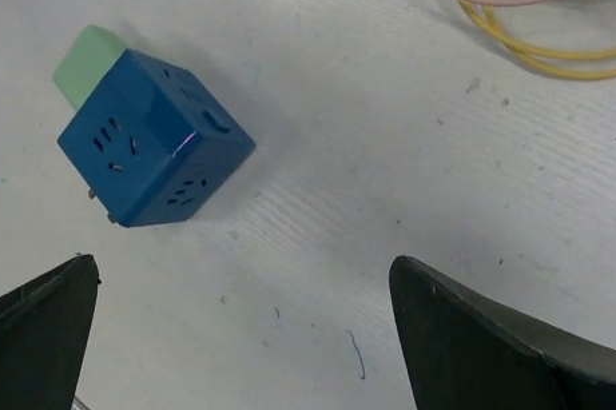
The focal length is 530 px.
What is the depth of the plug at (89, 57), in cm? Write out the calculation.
Real size: about 4.2 cm
Edge pixels: (62, 93), (110, 31)
Apparent size = sqrt((110 - 62)^2 + (93 - 31)^2) = 78 px
Distance = focal length * real size / apparent size = 530 * 4.2 / 78 = 28.5 cm
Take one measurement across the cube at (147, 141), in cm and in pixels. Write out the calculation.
Real size: about 7.6 cm
Edge pixels: (94, 88), (205, 199)
Apparent size = sqrt((205 - 94)^2 + (199 - 88)^2) = 157 px
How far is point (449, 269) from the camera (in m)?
0.234
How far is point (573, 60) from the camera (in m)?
0.211
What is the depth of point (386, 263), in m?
0.245
